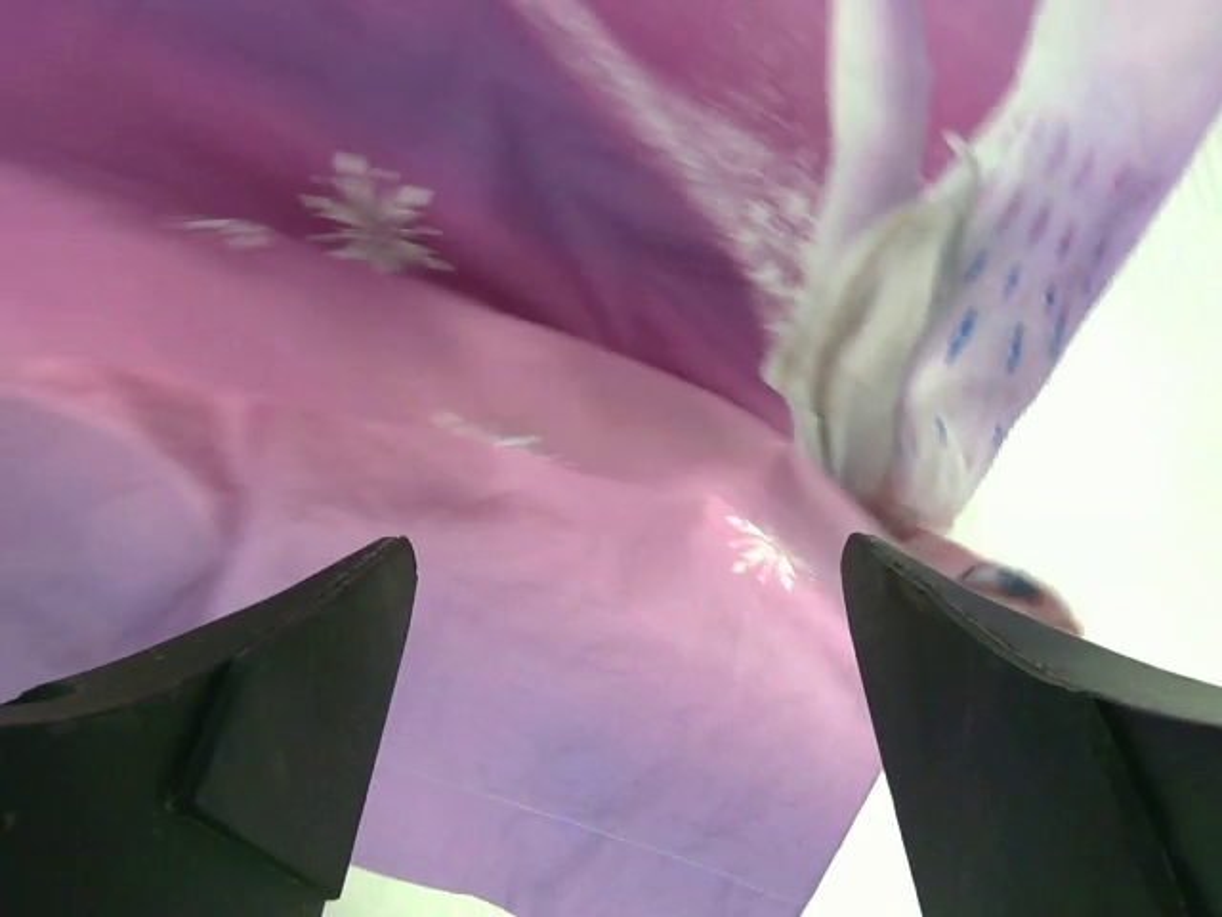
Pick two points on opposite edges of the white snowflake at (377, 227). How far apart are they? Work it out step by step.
Physical size ≈ 2.5 cm
Opposite edges: (362, 259), (400, 183)
Size in the image = √((400 − 362)² + (259 − 183)²) = 85 px
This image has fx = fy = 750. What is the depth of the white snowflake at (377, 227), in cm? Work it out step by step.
Depth = focal length × physical size ÷ size in the image = 750 × 2.5 ÷ 85 = 22.1 cm
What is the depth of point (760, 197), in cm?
21.2
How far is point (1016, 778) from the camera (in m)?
0.08
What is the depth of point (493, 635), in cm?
25.2
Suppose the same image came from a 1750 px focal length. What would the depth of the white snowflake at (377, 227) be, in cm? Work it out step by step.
Depth = focal length × physical size ÷ size in the image = 1750 × 2.5 ÷ 85 = 51.5 cm
